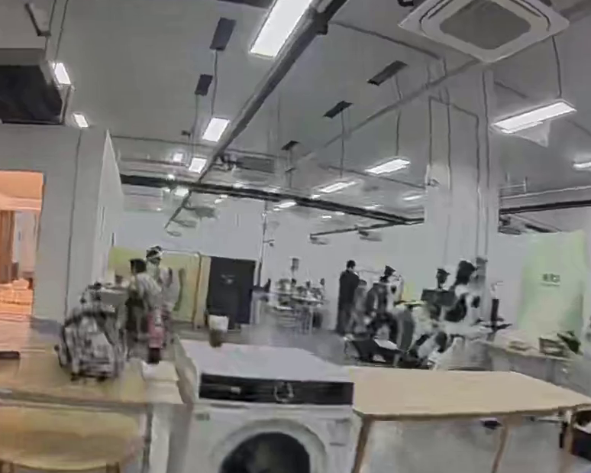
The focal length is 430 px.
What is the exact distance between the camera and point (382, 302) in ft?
23.37

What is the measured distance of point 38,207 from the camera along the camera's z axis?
557.8 centimetres

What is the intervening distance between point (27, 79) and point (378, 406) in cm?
512.0

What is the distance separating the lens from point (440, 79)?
6.30m

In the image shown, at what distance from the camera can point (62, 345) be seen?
144.6 centimetres

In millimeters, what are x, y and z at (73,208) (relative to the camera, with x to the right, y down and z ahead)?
(-3108, -479, 5645)

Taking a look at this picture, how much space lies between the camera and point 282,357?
69.91 inches

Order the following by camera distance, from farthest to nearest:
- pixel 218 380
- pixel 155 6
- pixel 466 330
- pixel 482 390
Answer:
pixel 155 6, pixel 466 330, pixel 482 390, pixel 218 380

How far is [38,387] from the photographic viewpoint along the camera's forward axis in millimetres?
1194

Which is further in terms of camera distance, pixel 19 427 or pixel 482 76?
pixel 482 76

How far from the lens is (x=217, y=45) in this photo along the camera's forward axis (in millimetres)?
7440

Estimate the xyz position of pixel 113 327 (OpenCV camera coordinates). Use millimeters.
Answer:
(-663, 331, 1475)

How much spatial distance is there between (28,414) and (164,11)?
660.7 cm

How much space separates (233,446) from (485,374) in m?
1.94

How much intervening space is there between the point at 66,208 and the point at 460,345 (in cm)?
537.9

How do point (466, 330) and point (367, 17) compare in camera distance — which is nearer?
point (466, 330)

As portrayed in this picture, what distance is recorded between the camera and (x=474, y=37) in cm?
336.6

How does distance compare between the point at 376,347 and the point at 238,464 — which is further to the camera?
the point at 376,347

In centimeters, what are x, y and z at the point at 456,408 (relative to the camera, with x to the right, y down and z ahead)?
(72.7, 68.2, 172.3)

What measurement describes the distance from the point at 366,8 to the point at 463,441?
19.034ft

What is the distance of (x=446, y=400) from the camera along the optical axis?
1833 mm

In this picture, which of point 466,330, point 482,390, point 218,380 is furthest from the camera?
point 466,330

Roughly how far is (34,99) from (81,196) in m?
1.57
